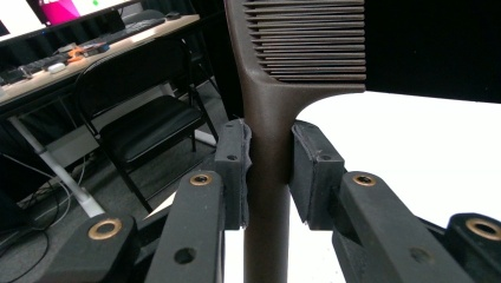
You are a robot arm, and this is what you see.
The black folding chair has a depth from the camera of 103.1 cm.
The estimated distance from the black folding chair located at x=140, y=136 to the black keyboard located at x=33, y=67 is 49.8 cm.
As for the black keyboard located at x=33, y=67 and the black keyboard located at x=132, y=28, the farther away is the black keyboard located at x=132, y=28.
